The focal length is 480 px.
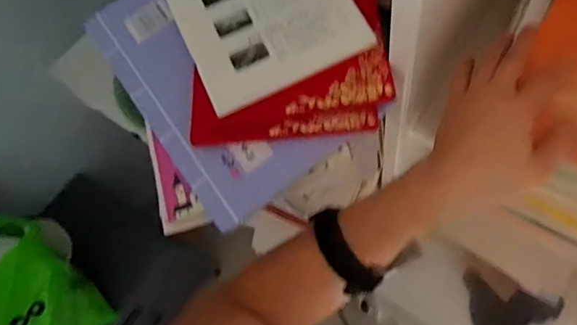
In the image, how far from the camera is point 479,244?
78.1 centimetres

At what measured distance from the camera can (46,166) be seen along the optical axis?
1.293m

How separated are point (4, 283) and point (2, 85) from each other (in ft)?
1.337

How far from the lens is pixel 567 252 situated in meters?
0.679

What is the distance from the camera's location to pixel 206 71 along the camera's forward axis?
1.333ft

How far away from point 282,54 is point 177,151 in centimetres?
12.9

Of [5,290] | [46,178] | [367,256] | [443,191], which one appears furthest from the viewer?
[46,178]

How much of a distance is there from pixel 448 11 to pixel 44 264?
3.267 feet

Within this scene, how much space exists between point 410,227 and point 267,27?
0.205m

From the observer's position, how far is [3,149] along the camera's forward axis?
1.157m

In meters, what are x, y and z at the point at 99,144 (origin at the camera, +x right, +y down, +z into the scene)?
(-0.528, -0.055, 1.401)

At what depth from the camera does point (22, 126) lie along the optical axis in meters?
1.162

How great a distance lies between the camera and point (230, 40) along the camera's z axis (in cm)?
41.1

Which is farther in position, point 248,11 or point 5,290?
point 5,290

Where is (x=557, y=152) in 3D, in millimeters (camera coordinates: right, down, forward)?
(196, -7, 335)

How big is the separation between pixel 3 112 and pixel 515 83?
42.79 inches

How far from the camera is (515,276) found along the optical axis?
2.461ft

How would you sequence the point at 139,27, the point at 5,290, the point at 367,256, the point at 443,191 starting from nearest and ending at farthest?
1. the point at 443,191
2. the point at 367,256
3. the point at 139,27
4. the point at 5,290

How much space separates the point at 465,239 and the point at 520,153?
50.0 centimetres

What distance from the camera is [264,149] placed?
0.416m

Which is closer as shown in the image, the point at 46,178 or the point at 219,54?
the point at 219,54

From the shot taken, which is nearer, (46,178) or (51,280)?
(51,280)

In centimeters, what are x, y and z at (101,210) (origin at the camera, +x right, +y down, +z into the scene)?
(-54.4, 13.8, 147.0)
